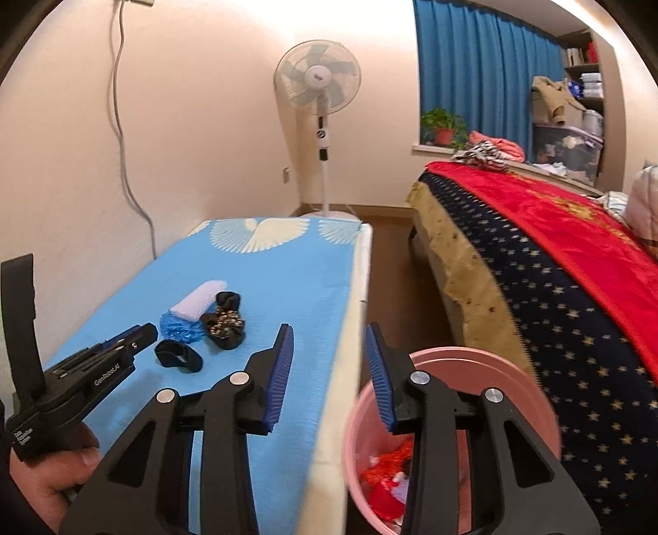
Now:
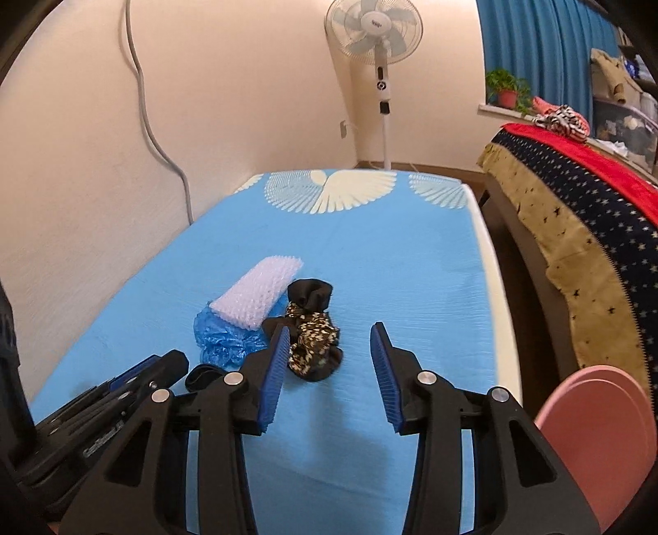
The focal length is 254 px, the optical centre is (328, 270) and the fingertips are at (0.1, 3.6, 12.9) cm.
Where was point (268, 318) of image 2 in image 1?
[204, 314]
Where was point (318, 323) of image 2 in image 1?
[230, 316]
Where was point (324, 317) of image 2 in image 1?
[235, 313]
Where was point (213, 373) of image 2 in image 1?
[173, 344]
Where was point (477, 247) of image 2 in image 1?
[350, 270]
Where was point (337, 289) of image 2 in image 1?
[246, 300]
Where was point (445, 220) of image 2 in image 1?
[334, 253]
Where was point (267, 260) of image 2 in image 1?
[206, 282]
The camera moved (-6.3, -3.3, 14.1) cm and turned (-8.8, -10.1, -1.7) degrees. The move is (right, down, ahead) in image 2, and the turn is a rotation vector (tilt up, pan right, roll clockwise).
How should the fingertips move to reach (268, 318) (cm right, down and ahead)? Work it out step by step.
In image 1: (204, 314)
Lens distortion: too large to triangulate
Depth ≈ 19.6 cm
Right of the camera ≈ -4.8 cm
Down from the camera ≈ 3.9 cm
Offset = (right, down, depth) - fingertips = (-4.8, 3.9, 19.6) - (0.1, 3.6, 12.9) = (-4.9, 0.3, 6.7) cm
Between the fingers? no
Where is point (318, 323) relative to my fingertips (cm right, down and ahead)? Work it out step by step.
In image 1: (230, 316)
Lens distortion: too large to triangulate
Depth ≈ 18.2 cm
Right of the camera = (x - centre x) × depth / focal length = (318 - 328) × 18.2 / 254 = -0.7 cm
Down from the camera = (y - centre y) × depth / focal length = (323 - 270) × 18.2 / 254 = 3.8 cm
Offset = (right, down, depth) - fingertips = (-0.7, 3.8, 18.2) - (0.1, 3.6, 12.9) = (-0.8, 0.2, 5.3) cm
Between the fingers? no
